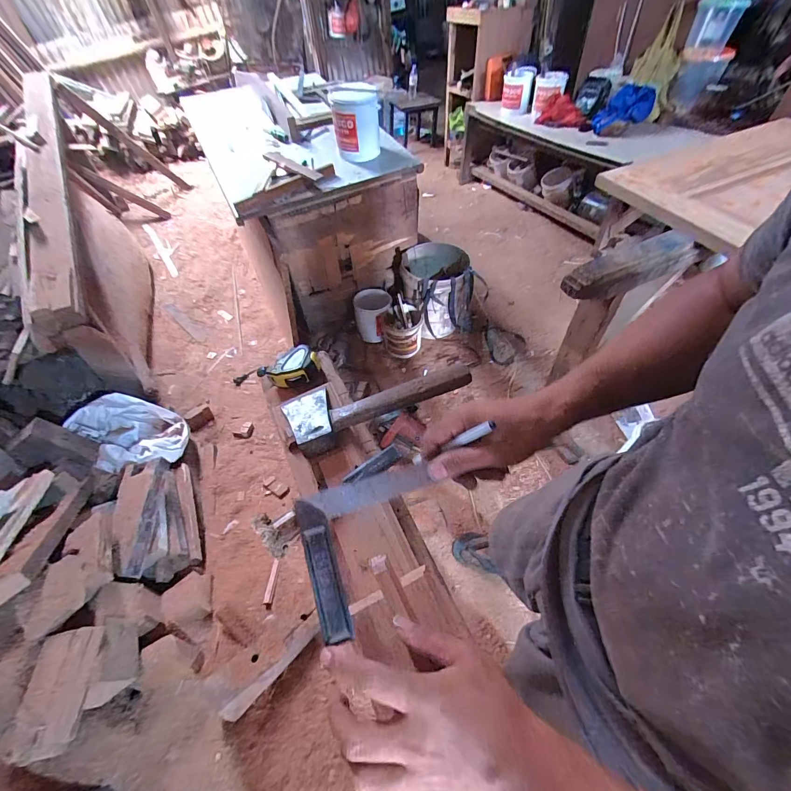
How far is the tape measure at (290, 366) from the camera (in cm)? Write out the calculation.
Edge pixels: (260, 377), (310, 346)
True size ≈ 10.2 cm
Apparent size = √((310 - 260)² + (377 - 346)²) = 59 px
Focal length ≈ 370 px
Distance from the camera = focal length × true size / apparent size = 370 × 10.2 / 59 = 64.0 cm
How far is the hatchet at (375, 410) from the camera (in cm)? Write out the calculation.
Edge pixels: (290, 445), (462, 364)
True size ≈ 28.1 cm
Apparent size = √((462 - 290)² + (445 - 364)²) = 190 px
Distance from the camera = focal length × true size / apparent size = 370 × 28.1 / 190 = 54.7 cm
